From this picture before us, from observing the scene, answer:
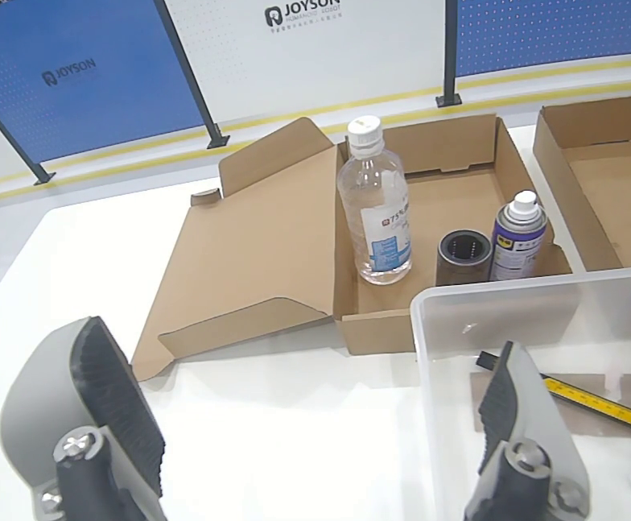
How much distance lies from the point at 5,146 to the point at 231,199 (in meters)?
3.375

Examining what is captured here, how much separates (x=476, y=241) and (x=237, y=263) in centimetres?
28.0

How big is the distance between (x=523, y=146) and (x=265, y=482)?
0.576 metres

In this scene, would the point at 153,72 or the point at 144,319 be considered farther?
the point at 153,72

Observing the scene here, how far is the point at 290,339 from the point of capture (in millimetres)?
435

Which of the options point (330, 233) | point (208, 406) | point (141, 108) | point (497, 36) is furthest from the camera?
point (141, 108)

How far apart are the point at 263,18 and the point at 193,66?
1.702 feet

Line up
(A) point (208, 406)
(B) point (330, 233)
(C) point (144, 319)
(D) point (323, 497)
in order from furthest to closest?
(C) point (144, 319), (B) point (330, 233), (A) point (208, 406), (D) point (323, 497)

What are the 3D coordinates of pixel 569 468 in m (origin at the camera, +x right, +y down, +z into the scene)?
(0.058, 0.046, 0.080)

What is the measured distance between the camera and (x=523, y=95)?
90.05 inches

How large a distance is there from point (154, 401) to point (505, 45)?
2599 mm

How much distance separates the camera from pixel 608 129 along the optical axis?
54.3cm

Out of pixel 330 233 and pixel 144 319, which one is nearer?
pixel 330 233

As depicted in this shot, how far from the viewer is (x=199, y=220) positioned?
0.624 m

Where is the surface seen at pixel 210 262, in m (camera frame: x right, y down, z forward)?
(-0.142, 0.003, 0.527)

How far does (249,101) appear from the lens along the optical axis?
262.0 centimetres

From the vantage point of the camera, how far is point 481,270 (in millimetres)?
378

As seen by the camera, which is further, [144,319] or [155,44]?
[155,44]

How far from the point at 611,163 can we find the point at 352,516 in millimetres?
553

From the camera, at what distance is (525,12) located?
2155 mm

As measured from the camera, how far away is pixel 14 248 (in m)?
2.389

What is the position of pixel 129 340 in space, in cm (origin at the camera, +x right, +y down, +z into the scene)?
(-24.2, 10.2, 48.5)

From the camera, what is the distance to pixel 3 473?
0.388 m
